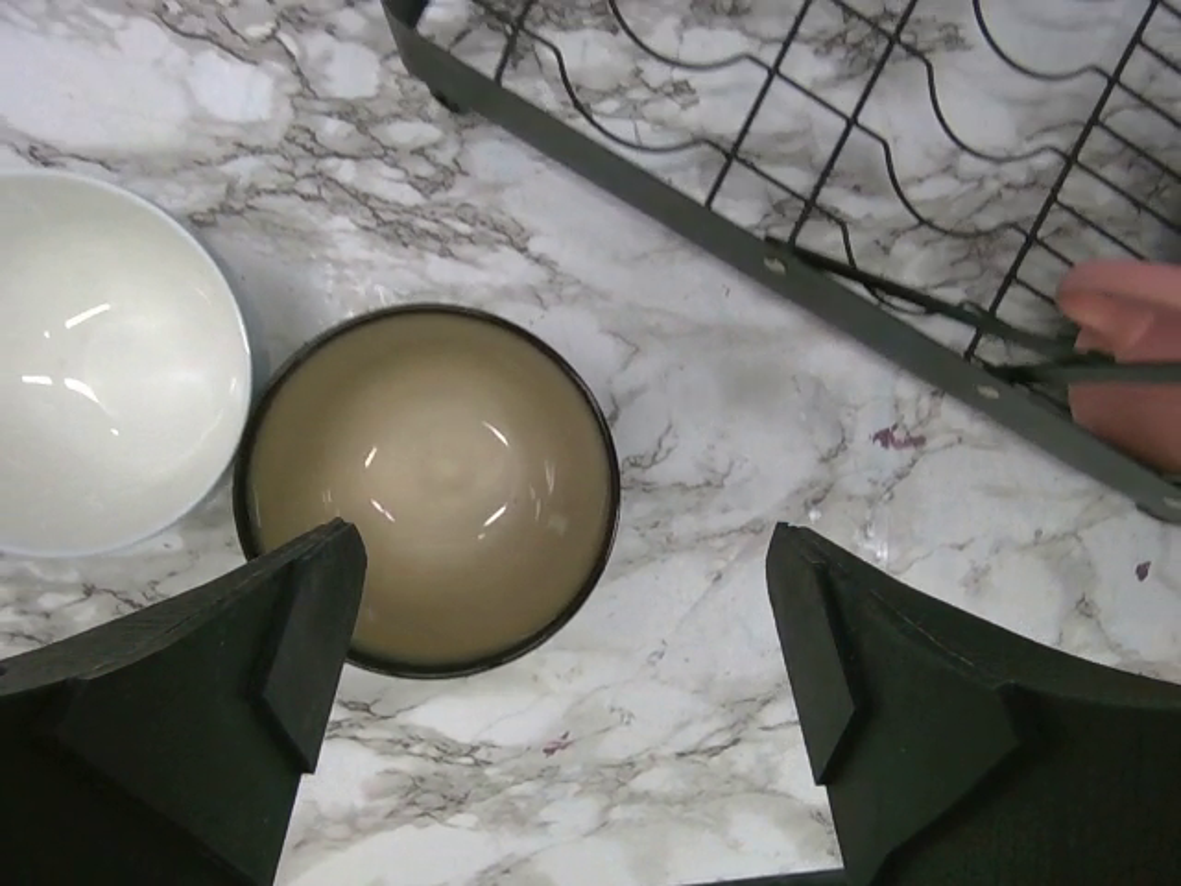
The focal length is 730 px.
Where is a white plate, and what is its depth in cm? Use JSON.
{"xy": [124, 351], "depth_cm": 26.6}
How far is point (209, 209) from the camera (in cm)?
27.7
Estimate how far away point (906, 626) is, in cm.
9.0
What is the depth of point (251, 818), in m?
0.104
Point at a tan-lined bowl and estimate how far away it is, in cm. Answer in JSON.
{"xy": [432, 425], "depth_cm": 28.4}
